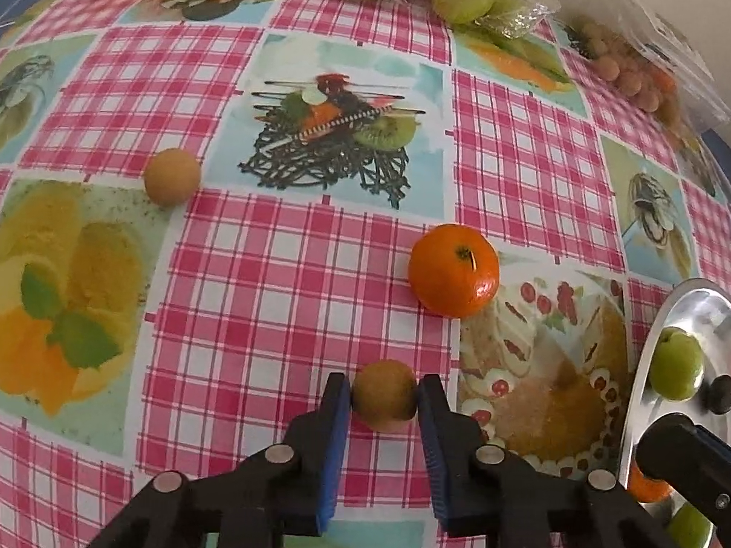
(1) In pixel coordinates where y counts downward from the top row, which of the pale round fruit located at <173, 172> or the tangerine located at <455, 267> has the smaller y value?
Solution: the pale round fruit
(2) Would the pale round fruit located at <173, 172> sit on the left once the photo is rotated through 180 degrees?
Solution: no
(3) Loading items starting from the right side of the image, is the tangerine located at <455, 267> loaded after or before the pale round fruit located at <173, 172>?
Solution: before
(4) If objects in the photo were listed from top to bottom, which of the pale round fruit located at <173, 172> or the tangerine located at <455, 267> would come earlier?
Solution: the pale round fruit
